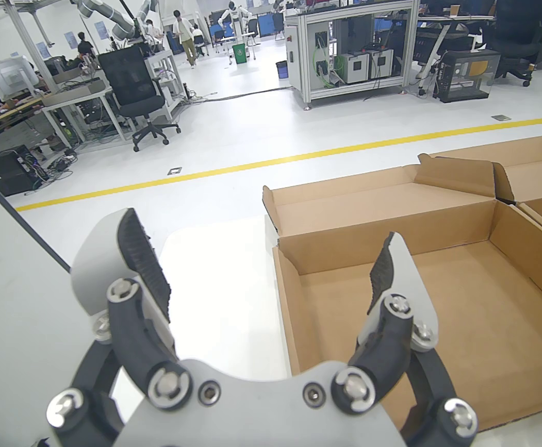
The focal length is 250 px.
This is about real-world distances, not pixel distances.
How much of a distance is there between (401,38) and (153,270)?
368.8 cm

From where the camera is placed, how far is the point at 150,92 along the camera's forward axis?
2724mm

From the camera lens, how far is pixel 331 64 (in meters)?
2.85

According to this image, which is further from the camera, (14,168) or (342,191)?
(14,168)

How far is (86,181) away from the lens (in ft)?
7.99

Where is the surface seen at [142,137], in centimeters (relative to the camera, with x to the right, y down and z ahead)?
(-157.3, -105.0, 291.3)

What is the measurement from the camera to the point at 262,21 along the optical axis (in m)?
5.37

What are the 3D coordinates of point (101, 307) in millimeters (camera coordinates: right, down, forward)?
(-60, 30, 83)

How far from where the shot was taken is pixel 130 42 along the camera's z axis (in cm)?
293.8

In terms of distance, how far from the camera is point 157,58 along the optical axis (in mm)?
3020

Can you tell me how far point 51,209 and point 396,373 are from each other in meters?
2.92

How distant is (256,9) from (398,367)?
6.88 metres

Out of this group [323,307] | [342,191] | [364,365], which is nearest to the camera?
[364,365]

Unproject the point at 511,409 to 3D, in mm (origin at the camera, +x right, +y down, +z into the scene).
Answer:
(225, 174, 213)

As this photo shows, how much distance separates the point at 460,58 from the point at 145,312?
345.3cm

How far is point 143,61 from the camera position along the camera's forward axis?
8.519ft

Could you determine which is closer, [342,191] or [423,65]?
[342,191]

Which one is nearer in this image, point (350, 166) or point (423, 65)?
point (350, 166)

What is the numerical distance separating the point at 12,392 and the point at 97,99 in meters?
3.94

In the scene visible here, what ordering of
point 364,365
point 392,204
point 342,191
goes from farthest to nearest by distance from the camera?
point 342,191
point 392,204
point 364,365

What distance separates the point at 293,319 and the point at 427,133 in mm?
2425

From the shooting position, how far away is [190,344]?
12.63 inches

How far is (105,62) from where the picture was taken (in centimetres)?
250.1
